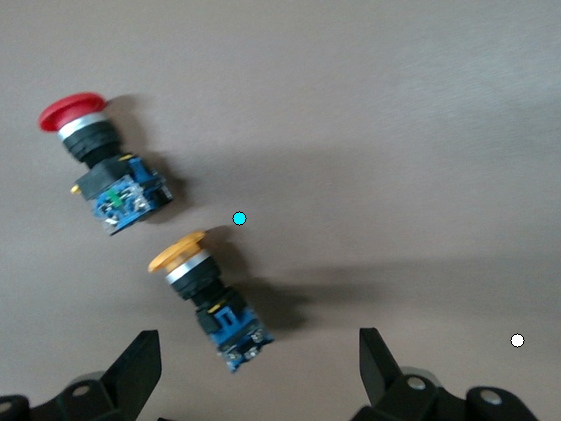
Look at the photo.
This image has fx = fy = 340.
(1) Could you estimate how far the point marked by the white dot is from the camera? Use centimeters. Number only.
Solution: 19.4
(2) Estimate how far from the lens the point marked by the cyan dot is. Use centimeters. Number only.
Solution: 21.3
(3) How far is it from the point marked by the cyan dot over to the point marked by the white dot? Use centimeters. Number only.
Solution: 17.8
